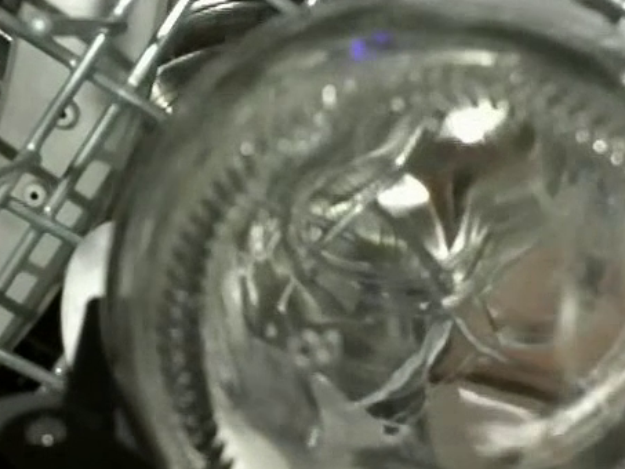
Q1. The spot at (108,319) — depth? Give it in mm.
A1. 141

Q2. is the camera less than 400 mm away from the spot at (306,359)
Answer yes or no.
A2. Yes.

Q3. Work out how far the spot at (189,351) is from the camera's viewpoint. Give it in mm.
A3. 141

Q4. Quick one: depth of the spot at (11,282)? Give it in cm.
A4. 30.3

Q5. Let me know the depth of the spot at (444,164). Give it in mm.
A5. 147

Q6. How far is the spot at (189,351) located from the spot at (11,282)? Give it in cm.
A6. 17.9

